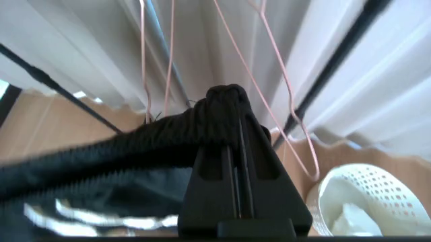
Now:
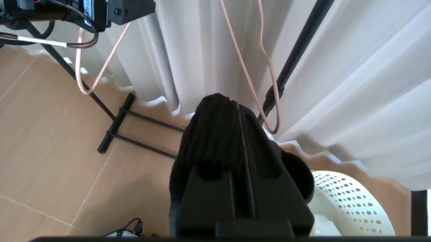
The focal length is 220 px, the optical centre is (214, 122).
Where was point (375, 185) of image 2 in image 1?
[399, 165]
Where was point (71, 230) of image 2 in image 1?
out of view
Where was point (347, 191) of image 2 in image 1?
[373, 179]
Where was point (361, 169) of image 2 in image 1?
[382, 150]
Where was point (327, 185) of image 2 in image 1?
[352, 175]
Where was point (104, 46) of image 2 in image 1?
[117, 81]
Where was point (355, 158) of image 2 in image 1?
[375, 142]
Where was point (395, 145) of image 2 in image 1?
[414, 127]
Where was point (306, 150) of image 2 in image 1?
[325, 141]
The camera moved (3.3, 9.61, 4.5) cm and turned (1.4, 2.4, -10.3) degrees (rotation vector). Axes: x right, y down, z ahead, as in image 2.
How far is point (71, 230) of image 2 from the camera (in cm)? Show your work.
Same point in image 1: out of view, so can't triangulate
Depth ≈ 110.6 cm
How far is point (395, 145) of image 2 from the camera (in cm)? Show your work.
Same point in image 1: (414, 127)
Lens distortion: small
Without the rotation = (414, 127) rotated by (-1.4, -2.4, 10.3) degrees = (394, 166)
Parallax in y = 166 − 145 = 21 px
Pixels from centre = 166 − 122 = 44 px
Depth = (focal length × move down − pixels from centre × move ahead) ÷ parallax = (220 × 9.61 − 44 × 4.5) ÷ 21 = (2114.2 − 198) ÷ 21 = 1916.2 ÷ 21 = 91.2 cm
